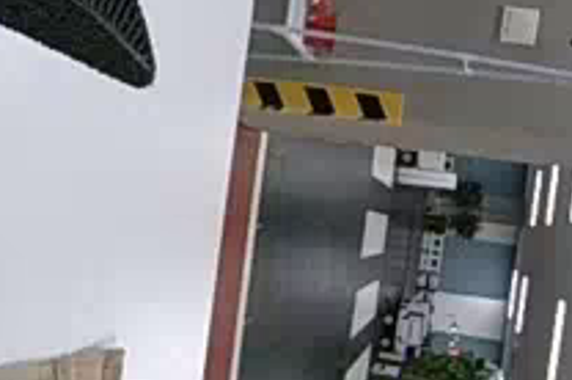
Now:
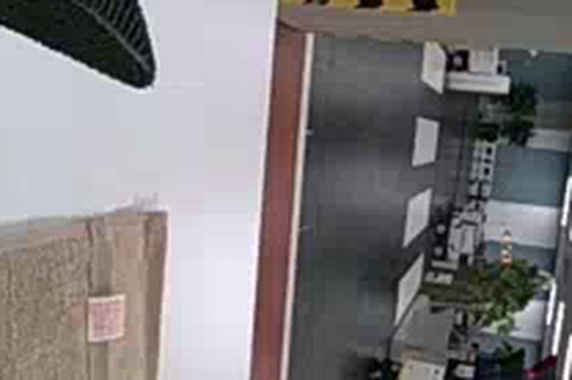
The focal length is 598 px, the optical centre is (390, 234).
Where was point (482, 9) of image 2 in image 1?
[427, 121]
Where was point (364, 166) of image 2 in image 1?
[313, 258]
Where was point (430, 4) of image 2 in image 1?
[378, 114]
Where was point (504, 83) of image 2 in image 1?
[451, 179]
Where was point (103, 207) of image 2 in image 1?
[67, 348]
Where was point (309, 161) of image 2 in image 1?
[258, 250]
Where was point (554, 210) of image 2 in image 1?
[499, 302]
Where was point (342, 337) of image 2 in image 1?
out of view
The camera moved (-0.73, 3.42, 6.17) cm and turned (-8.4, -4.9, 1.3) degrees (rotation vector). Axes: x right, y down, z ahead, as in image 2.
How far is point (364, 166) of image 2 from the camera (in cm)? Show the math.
In image 1: (313, 258)
Lens distortion: small
Without the rotation = (313, 258) rotated by (8.4, 4.9, -1.3) degrees = (364, 171)
Disparity in y = 171 - 166 = 5 px, too small to triangulate
Depth ≈ 452.7 cm
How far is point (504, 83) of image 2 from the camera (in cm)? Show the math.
In image 1: (451, 179)
Lens distortion: small
Without the rotation = (451, 179) rotated by (8.4, 4.9, -1.3) degrees = (503, 85)
Disparity in y = 85 - 83 = 2 px, too small to triangulate
Depth ≈ 900.6 cm
